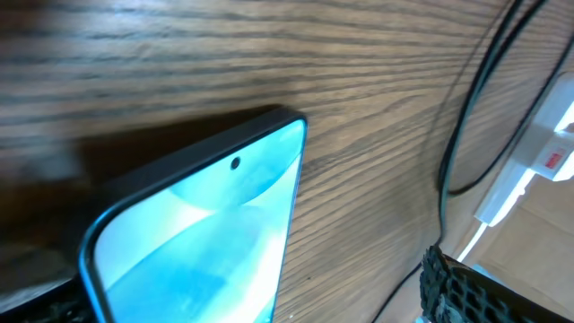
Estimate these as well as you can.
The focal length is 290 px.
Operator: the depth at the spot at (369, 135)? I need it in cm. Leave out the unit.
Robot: 14.0
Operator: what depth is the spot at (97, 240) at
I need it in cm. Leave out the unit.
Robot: 6.2
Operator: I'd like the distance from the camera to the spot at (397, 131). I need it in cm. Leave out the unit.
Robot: 15.5
